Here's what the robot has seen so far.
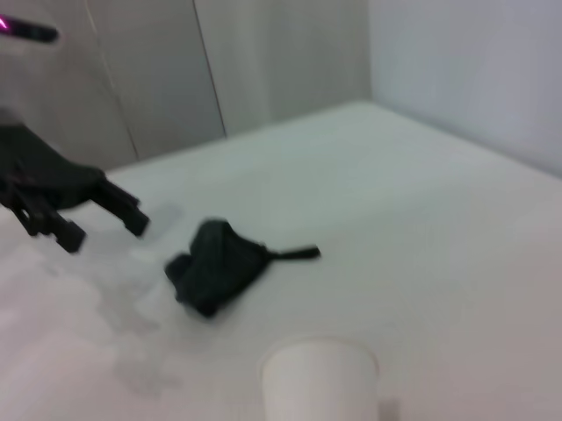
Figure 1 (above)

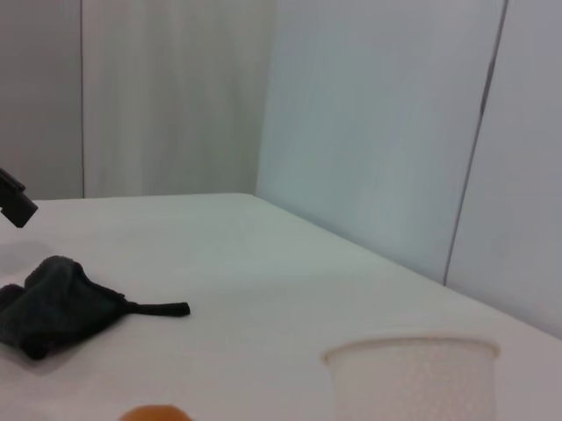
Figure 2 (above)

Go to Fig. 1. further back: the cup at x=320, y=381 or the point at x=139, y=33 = The point at x=139, y=33.
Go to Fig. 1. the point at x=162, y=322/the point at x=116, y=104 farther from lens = The point at x=116, y=104.
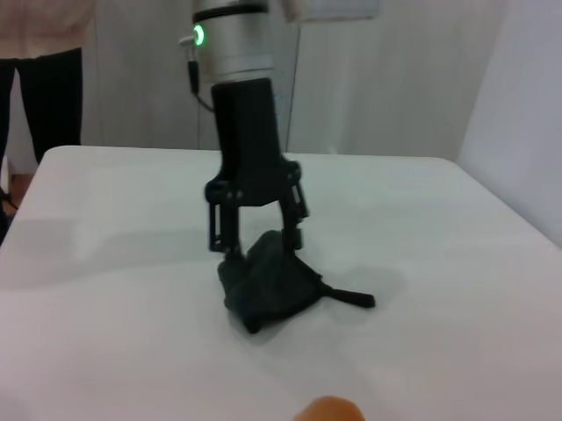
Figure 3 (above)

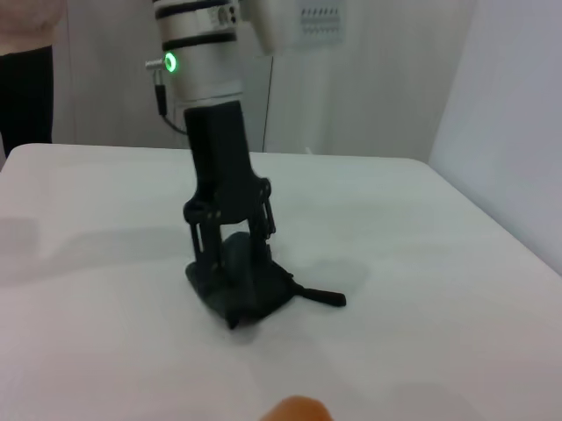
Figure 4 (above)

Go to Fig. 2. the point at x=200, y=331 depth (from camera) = 16 inches.
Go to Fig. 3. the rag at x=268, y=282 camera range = 17 inches.
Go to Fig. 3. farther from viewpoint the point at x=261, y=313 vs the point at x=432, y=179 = The point at x=432, y=179.
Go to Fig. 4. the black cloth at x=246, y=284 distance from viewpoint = 17 inches.
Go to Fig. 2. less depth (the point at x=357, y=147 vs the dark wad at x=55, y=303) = The dark wad at x=55, y=303.
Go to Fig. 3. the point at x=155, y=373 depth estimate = 15 inches.
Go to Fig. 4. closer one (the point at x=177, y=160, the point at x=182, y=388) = The point at x=182, y=388.
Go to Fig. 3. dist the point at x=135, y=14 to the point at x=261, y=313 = 60 inches.
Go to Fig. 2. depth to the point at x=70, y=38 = 63 inches.
